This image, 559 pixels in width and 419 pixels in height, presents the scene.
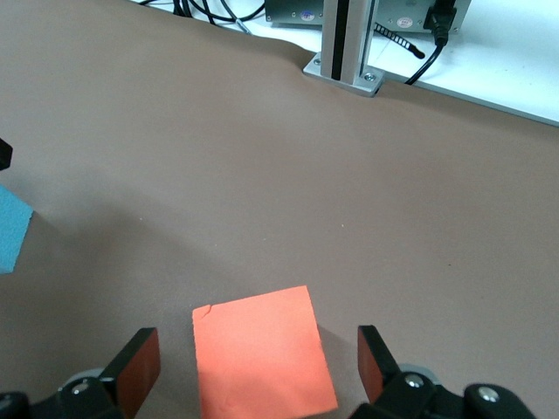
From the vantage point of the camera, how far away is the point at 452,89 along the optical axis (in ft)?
1.194

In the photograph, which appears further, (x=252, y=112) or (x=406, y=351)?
(x=252, y=112)

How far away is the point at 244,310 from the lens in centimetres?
17.7

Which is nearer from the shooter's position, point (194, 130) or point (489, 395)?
point (489, 395)

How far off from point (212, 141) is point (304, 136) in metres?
0.088

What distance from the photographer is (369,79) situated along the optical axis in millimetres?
351

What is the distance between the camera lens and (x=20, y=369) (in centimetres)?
22.1

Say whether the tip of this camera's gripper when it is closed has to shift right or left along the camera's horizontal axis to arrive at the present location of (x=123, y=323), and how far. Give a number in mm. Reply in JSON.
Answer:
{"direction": "left", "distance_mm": 100}

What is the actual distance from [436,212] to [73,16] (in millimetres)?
539

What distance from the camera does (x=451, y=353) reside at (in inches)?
8.39

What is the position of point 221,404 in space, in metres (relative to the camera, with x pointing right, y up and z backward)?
(-0.028, -0.089, -0.154)

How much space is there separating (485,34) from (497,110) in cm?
13.5

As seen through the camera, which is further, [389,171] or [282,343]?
[389,171]

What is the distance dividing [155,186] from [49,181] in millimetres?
103

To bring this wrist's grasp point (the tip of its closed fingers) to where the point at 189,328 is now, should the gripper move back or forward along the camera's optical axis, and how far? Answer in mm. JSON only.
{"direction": "forward", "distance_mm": 67}

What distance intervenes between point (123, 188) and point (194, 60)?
18.9 centimetres

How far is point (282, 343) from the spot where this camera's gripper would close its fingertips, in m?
0.013

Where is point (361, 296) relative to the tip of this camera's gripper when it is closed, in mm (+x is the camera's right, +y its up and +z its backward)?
(67, 0, -73)

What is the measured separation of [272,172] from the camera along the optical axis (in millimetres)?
300

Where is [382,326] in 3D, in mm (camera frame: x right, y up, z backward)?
(67, -77, -225)

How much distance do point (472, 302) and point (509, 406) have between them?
155 millimetres

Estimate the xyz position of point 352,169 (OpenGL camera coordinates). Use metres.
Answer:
(0.062, 0.036, -0.297)

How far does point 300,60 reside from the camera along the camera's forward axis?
0.384 meters

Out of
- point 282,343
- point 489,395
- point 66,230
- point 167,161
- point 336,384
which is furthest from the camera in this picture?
point 167,161

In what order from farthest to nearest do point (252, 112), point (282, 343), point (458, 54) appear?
1. point (458, 54)
2. point (252, 112)
3. point (282, 343)

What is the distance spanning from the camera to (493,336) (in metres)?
0.217

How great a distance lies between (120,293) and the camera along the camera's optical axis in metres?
0.246
